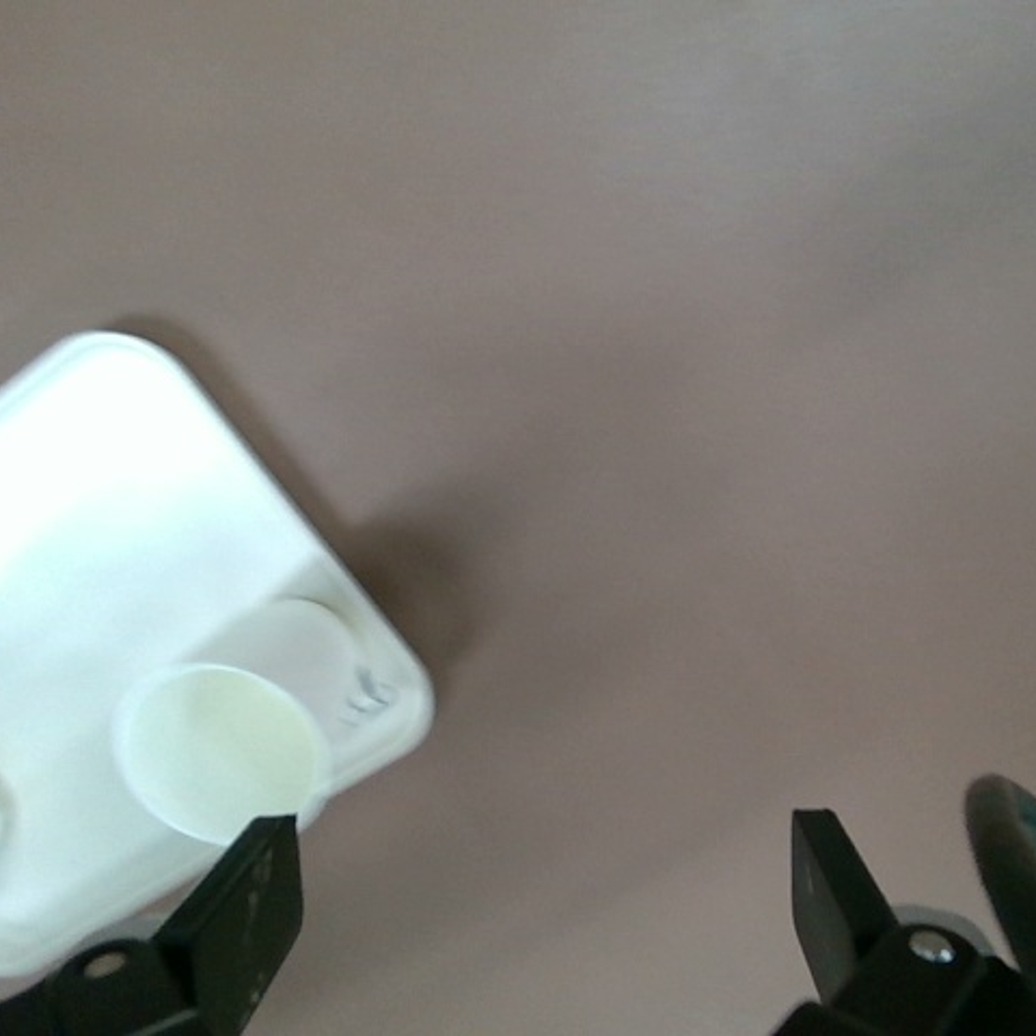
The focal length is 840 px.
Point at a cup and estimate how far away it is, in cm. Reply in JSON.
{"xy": [219, 739], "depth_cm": 30.7}
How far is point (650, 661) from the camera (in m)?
0.373
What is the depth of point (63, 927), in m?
0.417
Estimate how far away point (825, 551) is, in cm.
35.5
